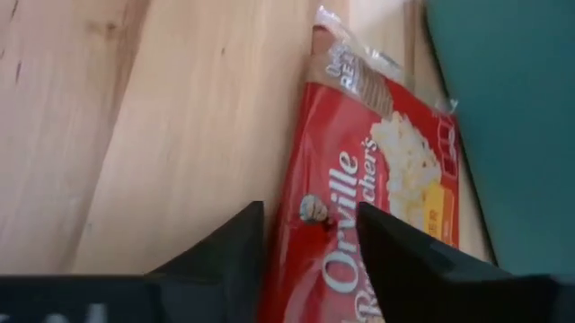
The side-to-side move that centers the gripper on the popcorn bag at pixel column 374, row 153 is 2.4 centimetres right.
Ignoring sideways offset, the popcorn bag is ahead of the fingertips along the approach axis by 1.1 centimetres.
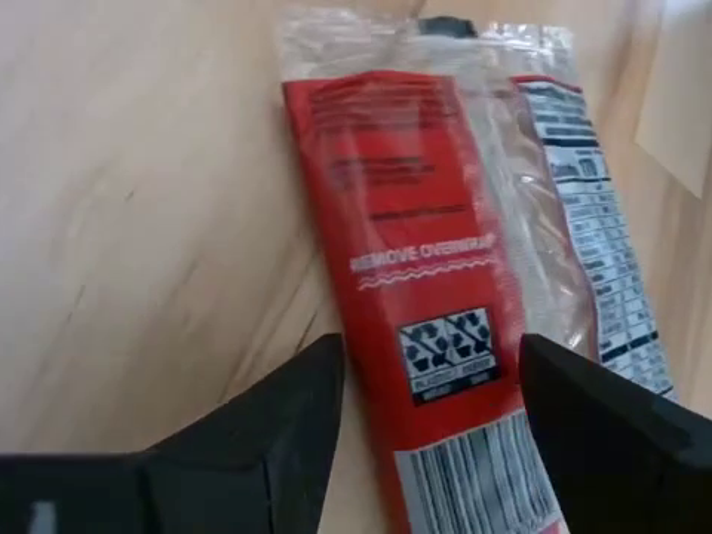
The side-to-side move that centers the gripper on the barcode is 0.8 centimetres right.
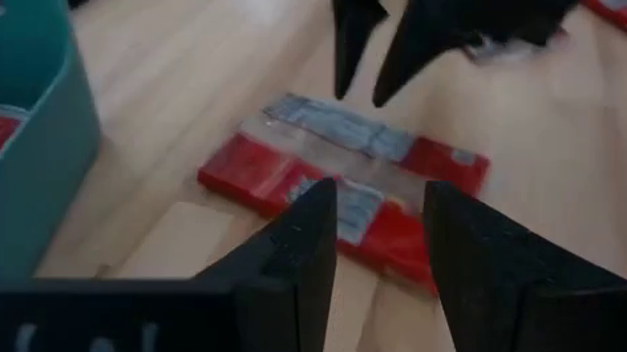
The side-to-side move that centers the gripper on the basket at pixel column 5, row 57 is 24.4 centimetres left.
